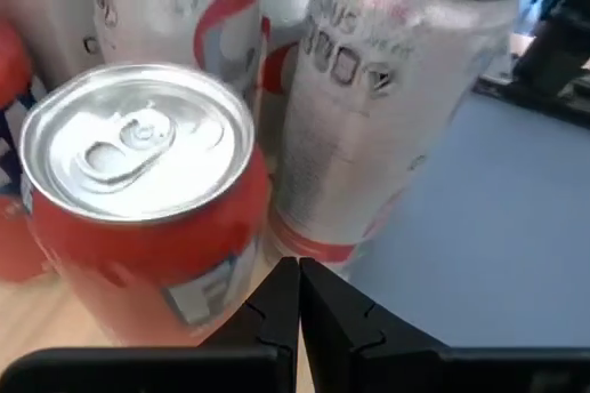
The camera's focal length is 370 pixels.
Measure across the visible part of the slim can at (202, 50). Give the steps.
Physical size ≈ 5.9 cm
Opposite edges: (103, 50), (259, 50)
Apparent size = 259 - 103 = 156 px
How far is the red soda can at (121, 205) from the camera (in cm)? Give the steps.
Physical size ≈ 6.2 cm
Opposite edges: (25, 205), (265, 205)
Apparent size = 265 - 25 = 240 px
Distance from the camera = focal length · physical size / apparent size = 370 · 6.2 / 240 = 9.6 cm
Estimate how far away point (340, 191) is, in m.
0.154
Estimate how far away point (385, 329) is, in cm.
6.3
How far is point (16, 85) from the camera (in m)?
0.124
